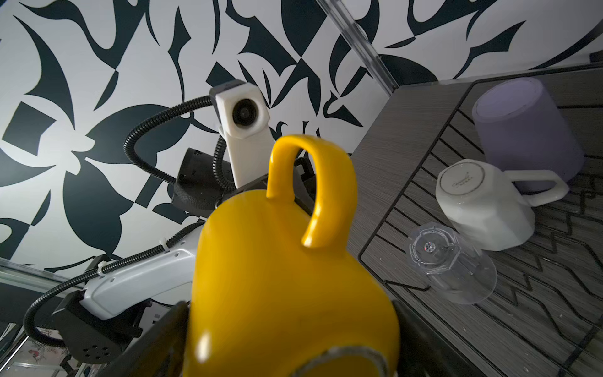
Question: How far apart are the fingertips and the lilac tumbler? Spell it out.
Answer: thirty-one centimetres

